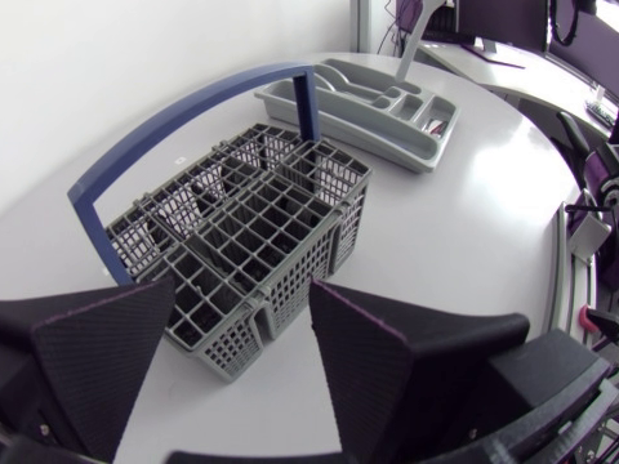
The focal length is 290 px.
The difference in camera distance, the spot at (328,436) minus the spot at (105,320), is 6 in.
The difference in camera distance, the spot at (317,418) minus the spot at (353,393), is 6 in.
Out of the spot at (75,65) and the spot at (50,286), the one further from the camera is the spot at (75,65).
